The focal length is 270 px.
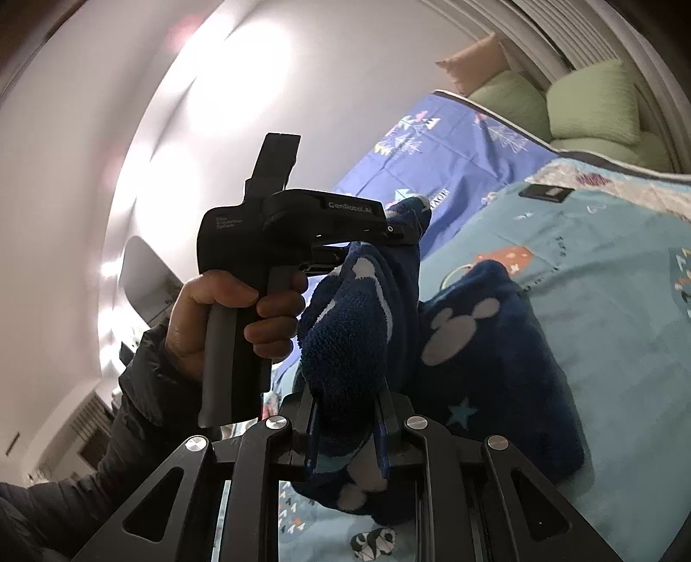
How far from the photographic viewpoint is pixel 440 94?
95.2 cm

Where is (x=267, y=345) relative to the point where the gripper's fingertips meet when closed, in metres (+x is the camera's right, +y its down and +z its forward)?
(-0.051, -0.010, 0.031)

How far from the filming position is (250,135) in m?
1.32

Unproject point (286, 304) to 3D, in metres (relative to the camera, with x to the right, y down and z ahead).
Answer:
(-0.038, 0.000, 0.162)

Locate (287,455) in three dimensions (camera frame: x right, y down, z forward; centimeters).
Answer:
(-1.9, 4.7, 7.1)

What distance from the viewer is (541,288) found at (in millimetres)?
235

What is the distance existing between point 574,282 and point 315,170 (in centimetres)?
142.1

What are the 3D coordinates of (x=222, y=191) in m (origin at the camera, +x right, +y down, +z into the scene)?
(-0.839, -0.746, 1.522)

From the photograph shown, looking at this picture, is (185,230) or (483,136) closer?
(483,136)

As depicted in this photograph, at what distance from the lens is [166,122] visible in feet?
4.32

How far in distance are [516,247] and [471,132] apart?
2.716ft

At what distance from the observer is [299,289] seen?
0.17 metres

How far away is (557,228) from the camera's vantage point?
0.983 feet

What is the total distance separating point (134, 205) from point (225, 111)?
1254 millimetres

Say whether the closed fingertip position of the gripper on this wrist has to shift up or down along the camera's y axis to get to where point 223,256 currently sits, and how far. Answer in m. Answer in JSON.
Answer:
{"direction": "up", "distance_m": 0.064}

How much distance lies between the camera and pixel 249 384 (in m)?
0.15

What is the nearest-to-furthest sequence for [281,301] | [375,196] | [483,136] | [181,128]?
[281,301] → [483,136] → [375,196] → [181,128]

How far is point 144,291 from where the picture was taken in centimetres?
269.1

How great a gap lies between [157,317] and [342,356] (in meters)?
3.91

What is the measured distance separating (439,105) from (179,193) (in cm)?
181.1

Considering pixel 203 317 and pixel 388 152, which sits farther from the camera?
pixel 388 152

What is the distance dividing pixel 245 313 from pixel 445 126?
1202mm

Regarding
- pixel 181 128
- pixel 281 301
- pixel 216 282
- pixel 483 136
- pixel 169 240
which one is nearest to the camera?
pixel 216 282

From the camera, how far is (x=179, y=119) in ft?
4.31

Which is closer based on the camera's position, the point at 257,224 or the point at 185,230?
the point at 257,224

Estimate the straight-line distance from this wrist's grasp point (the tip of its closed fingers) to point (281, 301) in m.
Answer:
0.07

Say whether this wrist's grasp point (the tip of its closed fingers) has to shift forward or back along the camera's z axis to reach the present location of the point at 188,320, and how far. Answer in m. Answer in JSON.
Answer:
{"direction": "forward", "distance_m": 0.023}
